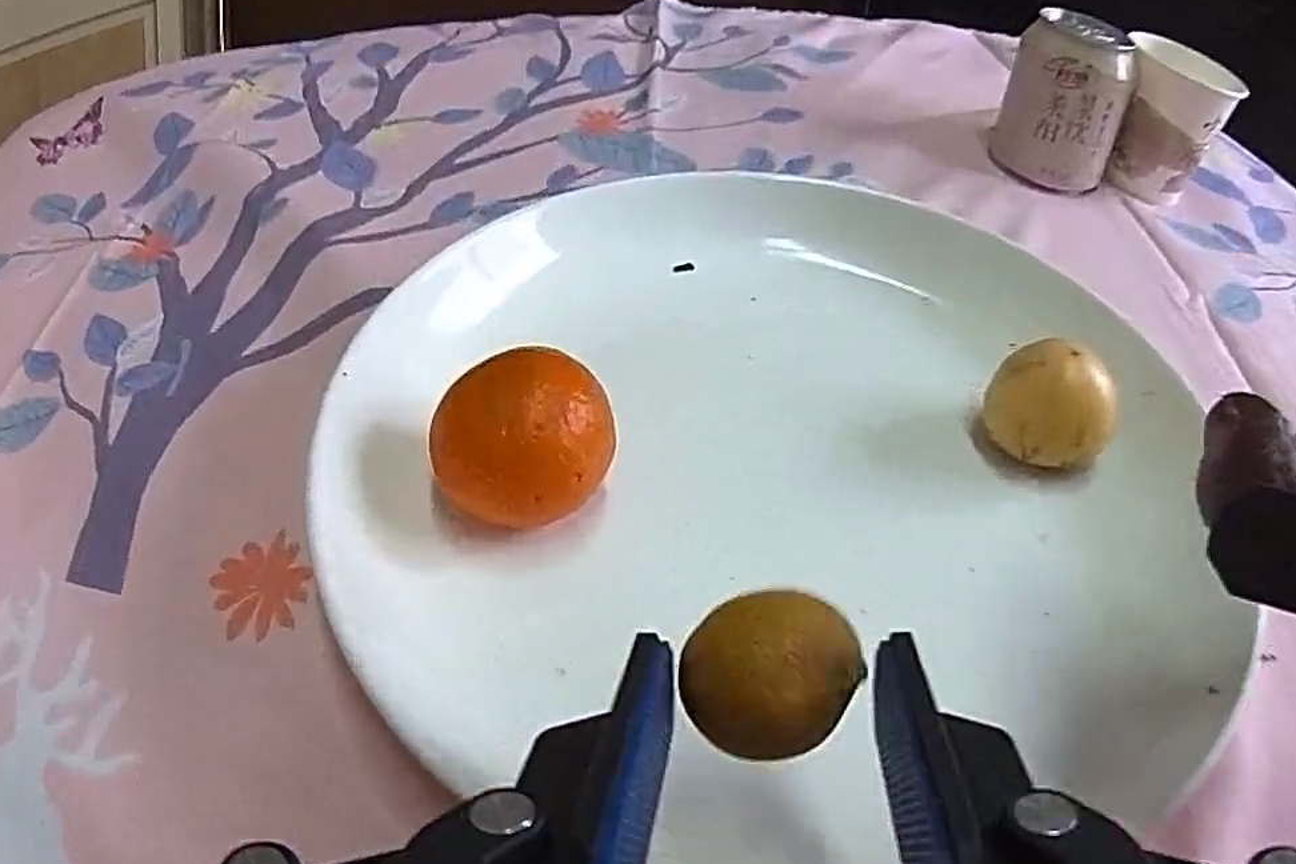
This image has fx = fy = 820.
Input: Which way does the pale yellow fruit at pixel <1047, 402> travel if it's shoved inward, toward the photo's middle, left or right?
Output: left
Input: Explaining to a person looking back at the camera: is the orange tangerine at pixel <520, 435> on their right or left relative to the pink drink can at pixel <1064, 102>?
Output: right
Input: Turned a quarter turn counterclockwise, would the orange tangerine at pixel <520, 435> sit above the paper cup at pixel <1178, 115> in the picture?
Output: no
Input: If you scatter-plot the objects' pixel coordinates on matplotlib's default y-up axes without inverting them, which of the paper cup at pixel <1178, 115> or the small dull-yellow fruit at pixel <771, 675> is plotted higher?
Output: the small dull-yellow fruit
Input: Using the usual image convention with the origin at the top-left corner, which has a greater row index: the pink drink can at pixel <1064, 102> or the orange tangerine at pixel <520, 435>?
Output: the orange tangerine
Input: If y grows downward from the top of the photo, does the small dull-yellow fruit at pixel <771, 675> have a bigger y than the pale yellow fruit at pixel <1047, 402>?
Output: yes
